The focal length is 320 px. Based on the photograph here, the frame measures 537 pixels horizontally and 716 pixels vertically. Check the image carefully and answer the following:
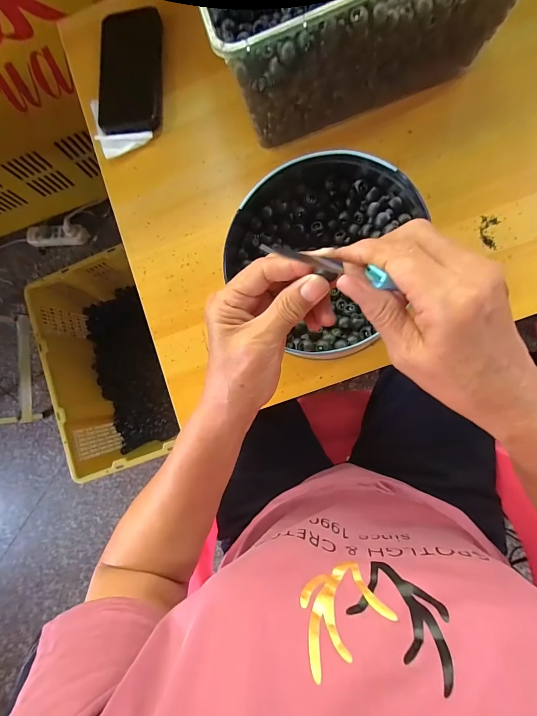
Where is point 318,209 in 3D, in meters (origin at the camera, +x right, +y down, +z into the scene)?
(0.052, -0.156, 0.342)

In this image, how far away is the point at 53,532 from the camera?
0.942 m

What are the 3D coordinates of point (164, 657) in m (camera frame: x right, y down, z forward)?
(-0.061, 0.173, 0.187)

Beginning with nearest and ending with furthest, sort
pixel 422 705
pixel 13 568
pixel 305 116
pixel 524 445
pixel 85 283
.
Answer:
pixel 422 705
pixel 524 445
pixel 305 116
pixel 85 283
pixel 13 568

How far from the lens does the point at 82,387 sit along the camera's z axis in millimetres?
792

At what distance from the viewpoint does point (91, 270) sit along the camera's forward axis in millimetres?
764

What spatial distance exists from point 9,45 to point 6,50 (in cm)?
1.1

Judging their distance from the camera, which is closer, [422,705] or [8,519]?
[422,705]

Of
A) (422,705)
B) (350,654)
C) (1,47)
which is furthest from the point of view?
(1,47)

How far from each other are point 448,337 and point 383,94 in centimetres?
33.2

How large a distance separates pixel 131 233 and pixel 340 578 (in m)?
0.415

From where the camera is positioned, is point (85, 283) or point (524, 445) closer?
point (524, 445)

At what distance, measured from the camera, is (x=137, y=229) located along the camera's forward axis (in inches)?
15.81

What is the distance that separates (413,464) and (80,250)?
1.079 metres

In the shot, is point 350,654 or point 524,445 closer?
point 350,654

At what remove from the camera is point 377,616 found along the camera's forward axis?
0.620ft

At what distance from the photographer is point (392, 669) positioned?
0.163 metres

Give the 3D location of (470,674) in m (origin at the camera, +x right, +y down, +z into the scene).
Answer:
(0.096, 0.151, 0.157)

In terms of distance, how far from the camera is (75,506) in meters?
0.951

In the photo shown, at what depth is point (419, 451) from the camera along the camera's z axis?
437mm

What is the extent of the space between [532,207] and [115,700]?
0.525 meters

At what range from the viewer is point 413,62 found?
331 mm

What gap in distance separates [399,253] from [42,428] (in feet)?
3.694
